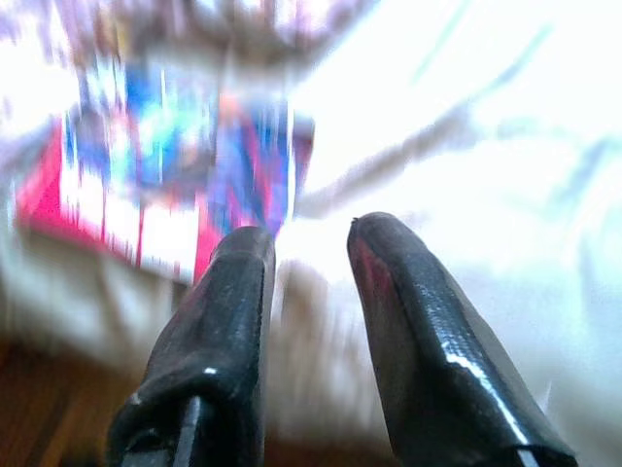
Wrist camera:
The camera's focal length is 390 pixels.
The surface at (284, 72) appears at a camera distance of 14.3 inches.
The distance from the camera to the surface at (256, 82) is 14.1 inches.
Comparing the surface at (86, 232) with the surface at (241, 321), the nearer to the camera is the surface at (241, 321).
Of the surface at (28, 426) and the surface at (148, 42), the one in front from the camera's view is the surface at (148, 42).
